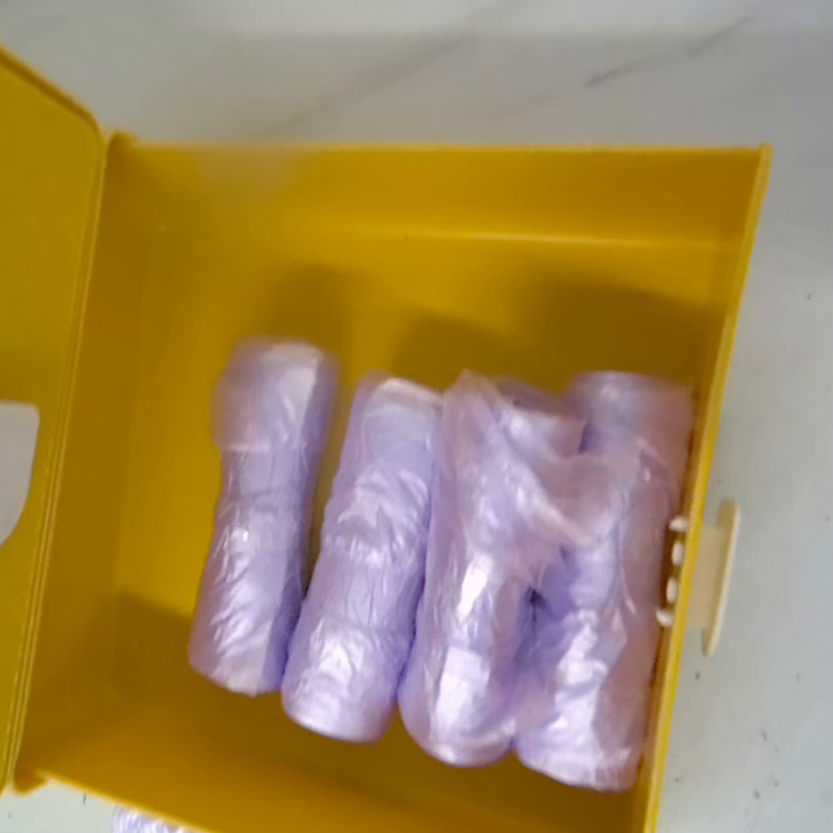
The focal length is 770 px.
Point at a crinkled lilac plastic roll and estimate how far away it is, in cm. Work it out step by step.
Location: (278, 380)
Edges: (214, 508), (310, 524)
Apparent size = √((310 − 214)² + (524 − 508)²) = 97 px
Real size ≈ 3.0 cm
Depth = focal length × real size ÷ apparent size = 770 × 3.0 ÷ 97 = 23.8 cm
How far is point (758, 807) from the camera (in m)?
0.222
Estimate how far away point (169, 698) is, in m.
0.291
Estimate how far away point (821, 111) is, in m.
0.217
